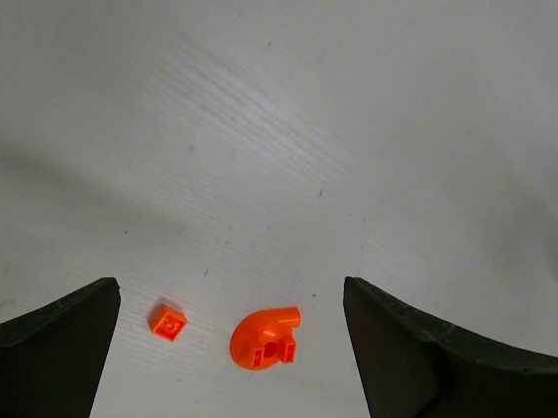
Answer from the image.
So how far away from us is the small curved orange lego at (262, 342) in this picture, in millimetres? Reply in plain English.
Measured from the camera, the small curved orange lego at (262, 342) is 251 millimeters away.
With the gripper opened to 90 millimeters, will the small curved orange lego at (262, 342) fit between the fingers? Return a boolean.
true
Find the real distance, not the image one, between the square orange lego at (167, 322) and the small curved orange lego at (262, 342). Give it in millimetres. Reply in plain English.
As the crow flies, the square orange lego at (167, 322) to the small curved orange lego at (262, 342) is 65 millimeters.
